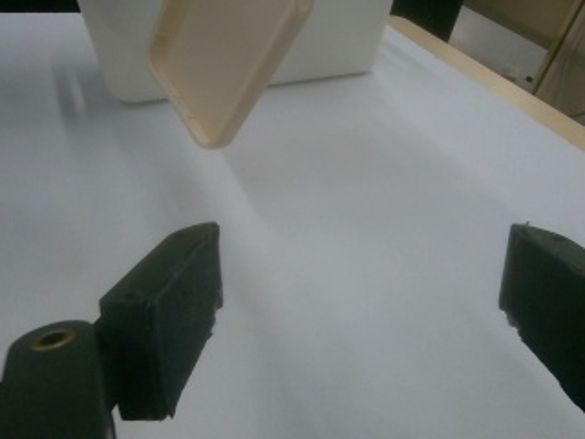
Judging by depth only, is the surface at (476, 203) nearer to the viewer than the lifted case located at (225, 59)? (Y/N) N
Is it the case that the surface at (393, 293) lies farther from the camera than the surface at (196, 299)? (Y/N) Y
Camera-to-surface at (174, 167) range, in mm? It's about 287 mm away.
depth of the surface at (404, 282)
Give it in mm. It's roughly 229 mm from the lens.
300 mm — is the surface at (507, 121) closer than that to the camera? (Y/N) N
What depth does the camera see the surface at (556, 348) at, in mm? 73 mm from the camera.
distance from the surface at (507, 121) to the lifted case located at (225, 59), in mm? My estimate is 302 mm.
